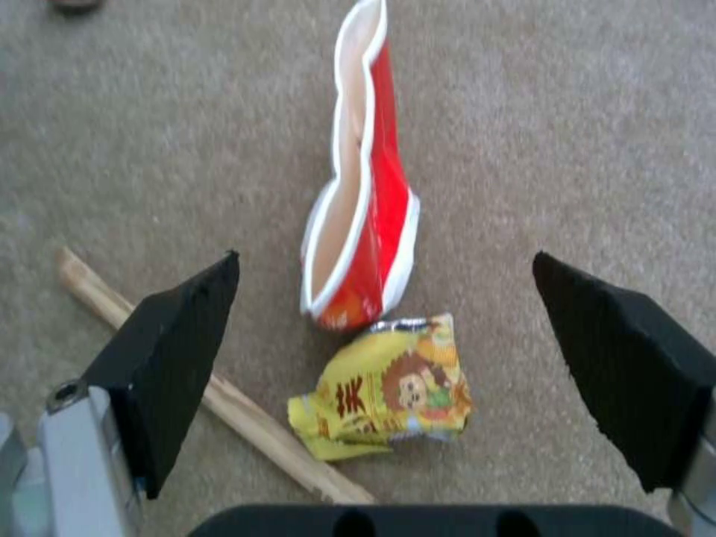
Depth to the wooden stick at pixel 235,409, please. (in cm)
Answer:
21.6 cm
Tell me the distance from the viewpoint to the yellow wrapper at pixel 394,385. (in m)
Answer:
0.217 m
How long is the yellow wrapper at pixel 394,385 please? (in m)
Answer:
0.105 m
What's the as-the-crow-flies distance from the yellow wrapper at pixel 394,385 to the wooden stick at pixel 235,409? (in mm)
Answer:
96 mm
